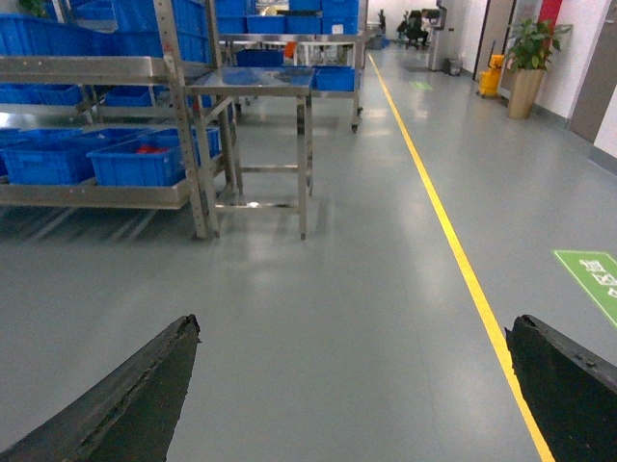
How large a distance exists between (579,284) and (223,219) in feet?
6.044

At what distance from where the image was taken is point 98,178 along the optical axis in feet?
5.796

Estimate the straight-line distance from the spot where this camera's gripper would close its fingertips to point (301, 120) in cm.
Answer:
170.4

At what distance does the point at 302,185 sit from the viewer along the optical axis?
189.6 cm

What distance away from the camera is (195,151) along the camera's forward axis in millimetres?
1827

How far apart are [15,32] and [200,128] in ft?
2.463

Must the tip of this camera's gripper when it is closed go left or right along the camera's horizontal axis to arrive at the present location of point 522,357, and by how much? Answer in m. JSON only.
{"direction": "right", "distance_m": 0.043}

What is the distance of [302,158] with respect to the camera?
181.2 cm

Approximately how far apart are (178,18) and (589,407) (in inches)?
86.36

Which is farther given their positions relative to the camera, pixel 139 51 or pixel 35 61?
pixel 139 51

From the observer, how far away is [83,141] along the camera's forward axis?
2.152 m

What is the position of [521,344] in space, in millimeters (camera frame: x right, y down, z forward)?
(51, 26, 96)

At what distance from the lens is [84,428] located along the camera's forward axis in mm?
62

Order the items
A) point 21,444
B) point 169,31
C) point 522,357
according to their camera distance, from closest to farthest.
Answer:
point 21,444 < point 522,357 < point 169,31

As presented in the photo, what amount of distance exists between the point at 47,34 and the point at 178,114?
0.615 metres

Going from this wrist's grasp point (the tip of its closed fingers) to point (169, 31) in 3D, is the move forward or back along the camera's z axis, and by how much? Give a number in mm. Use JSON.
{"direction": "forward", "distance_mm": 1424}

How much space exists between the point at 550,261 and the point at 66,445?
2.196 metres

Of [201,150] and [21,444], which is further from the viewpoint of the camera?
[201,150]

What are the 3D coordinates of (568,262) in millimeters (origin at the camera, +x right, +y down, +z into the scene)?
(1253, 111, 1898)

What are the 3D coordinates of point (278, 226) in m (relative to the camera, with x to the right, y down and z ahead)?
(-0.206, -0.074, 2.192)

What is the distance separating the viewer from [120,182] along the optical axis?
1.771 metres

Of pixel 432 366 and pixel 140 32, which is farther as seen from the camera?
pixel 140 32

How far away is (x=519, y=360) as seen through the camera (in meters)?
0.097

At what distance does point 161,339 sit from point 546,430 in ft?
0.293

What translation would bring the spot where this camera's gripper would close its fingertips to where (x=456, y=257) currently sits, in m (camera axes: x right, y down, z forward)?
(0.696, 0.065, 1.818)

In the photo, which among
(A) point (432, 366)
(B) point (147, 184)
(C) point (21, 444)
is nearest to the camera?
(C) point (21, 444)

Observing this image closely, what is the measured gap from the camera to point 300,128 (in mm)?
1732
